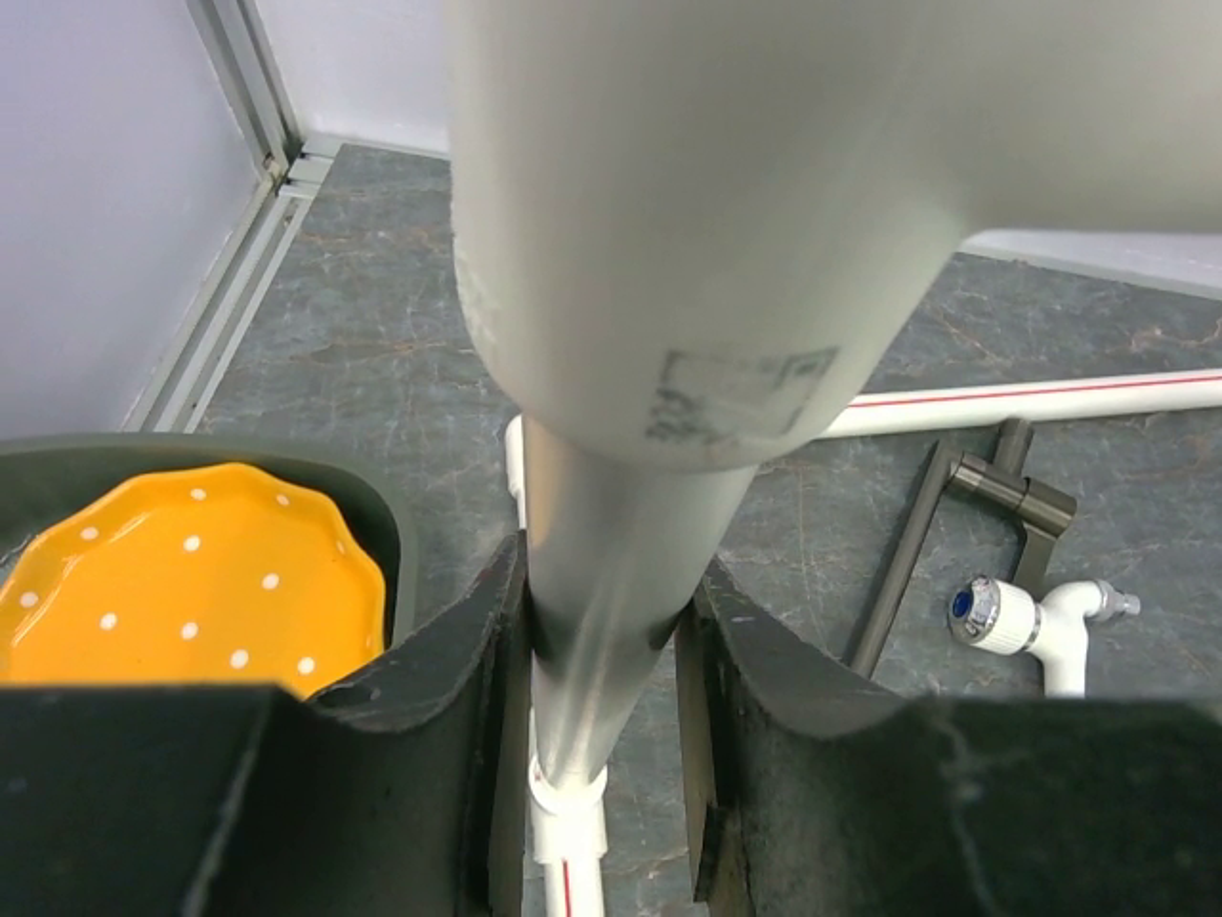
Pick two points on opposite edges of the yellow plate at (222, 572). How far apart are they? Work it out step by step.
Real size ≈ 17.5 cm
Edge pixels: (17, 569), (383, 585)
Size in the image = √((383 − 17)² + (585 − 569)²) = 366 px
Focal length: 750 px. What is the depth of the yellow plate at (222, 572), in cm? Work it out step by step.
Depth = focal length × real size ÷ size in the image = 750 × 17.5 ÷ 366 = 35.9 cm
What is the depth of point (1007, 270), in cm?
55.2
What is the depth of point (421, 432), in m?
0.449
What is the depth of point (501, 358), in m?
0.069
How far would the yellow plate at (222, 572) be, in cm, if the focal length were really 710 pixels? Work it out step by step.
Depth = focal length × real size ÷ size in the image = 710 × 17.5 ÷ 366 = 33.9 cm
